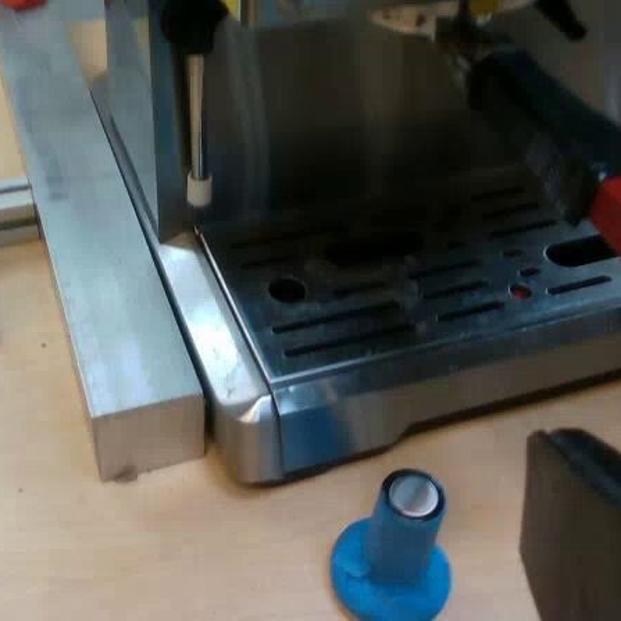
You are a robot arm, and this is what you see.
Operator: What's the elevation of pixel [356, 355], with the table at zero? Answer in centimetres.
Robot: It's 5.7 cm up.
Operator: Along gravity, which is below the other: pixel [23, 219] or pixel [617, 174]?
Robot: Pixel [23, 219] is lower.
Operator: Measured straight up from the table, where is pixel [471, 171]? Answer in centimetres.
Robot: It's 6.0 cm up.
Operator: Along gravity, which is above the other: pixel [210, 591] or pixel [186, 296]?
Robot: Pixel [186, 296] is higher.
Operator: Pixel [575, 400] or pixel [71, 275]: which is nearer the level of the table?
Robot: It's pixel [575, 400].
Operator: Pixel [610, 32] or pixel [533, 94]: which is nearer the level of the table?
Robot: It's pixel [610, 32].
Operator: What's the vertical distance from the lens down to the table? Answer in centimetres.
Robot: It's 34.6 cm up.
